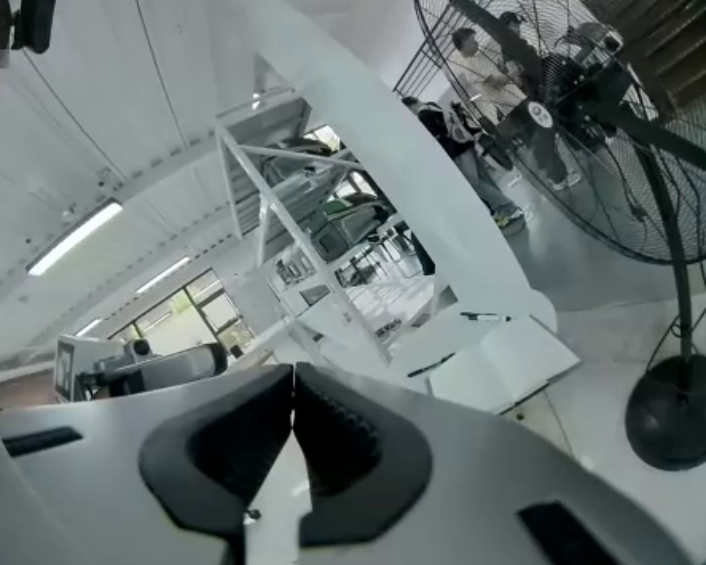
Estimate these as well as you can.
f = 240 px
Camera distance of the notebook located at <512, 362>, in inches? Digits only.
19.1
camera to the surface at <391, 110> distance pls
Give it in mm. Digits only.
895
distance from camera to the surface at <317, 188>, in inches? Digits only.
56.3
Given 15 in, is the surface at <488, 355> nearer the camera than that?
No
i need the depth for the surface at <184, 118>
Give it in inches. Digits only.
61.6
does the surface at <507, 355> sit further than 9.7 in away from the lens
Yes
